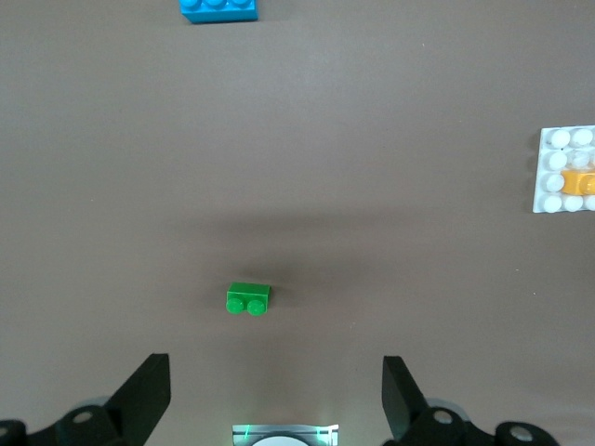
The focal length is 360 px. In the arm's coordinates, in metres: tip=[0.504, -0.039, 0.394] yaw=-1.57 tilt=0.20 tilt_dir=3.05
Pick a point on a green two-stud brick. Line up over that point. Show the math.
Green two-stud brick: pixel (248, 297)
Where the gripper would land: (297, 194)
Gap right in the image ≈ -0.076 m
Gap up in the image ≈ -0.146 m
Image right, in the arm's axes = (cos(yaw), sin(yaw)) = (cos(-1.57), sin(-1.57)) = (0.001, -1.000)
Image up, in the arm's axes = (-sin(yaw), cos(yaw)) = (1.000, 0.001)
Move = gap right × image right + gap up × image up = -0.076 × (0.001, -1.000) + (-0.146) × (1.000, 0.001) = (-0.146, 0.076) m
Target = tip + move = (0.504, -0.039) + (-0.146, 0.076) = (0.358, 0.037) m
Length of the move = √((-0.146)² + 0.076²) = 0.165 m
Lined up before the move (within 0.02 m)? 0.165 ≥ 0.02, so no
